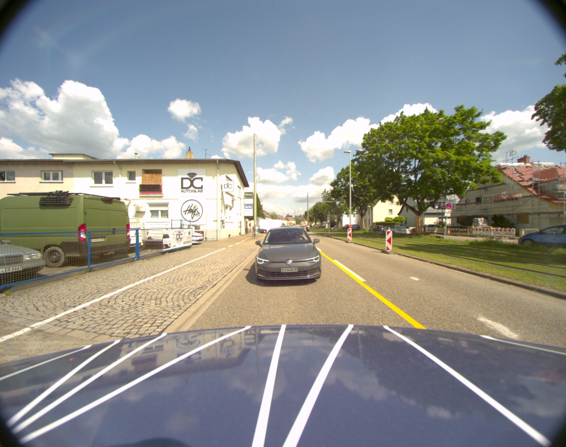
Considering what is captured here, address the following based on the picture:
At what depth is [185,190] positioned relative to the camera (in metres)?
17.8

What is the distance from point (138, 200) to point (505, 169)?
42.9 m

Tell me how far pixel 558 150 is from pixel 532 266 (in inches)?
291

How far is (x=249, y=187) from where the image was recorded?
29346 mm

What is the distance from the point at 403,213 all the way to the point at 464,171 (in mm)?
31514

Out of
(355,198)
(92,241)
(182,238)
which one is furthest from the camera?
(355,198)

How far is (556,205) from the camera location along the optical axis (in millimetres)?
21406

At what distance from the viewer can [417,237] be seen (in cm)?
2066

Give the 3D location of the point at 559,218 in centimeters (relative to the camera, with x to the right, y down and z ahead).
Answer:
(3049, -78, 2201)

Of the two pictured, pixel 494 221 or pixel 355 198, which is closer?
pixel 494 221

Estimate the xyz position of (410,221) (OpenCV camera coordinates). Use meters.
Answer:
(29.29, -0.90, 46.13)

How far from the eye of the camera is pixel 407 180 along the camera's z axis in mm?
25277

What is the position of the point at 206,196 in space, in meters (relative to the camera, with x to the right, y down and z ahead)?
(-6.98, -2.61, 17.88)

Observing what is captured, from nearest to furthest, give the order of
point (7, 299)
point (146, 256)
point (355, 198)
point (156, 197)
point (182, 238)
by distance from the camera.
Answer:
1. point (7, 299)
2. point (146, 256)
3. point (182, 238)
4. point (156, 197)
5. point (355, 198)

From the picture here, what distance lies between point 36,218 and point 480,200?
46.4 m

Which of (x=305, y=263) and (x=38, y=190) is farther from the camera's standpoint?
(x=38, y=190)

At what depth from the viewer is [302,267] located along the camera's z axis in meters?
4.81

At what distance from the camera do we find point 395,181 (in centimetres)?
2196

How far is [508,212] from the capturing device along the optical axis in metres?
25.9

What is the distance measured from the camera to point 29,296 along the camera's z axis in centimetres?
457

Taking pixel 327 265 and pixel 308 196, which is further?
pixel 308 196

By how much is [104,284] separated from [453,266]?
37.1ft

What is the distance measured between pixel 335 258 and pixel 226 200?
45.5 ft
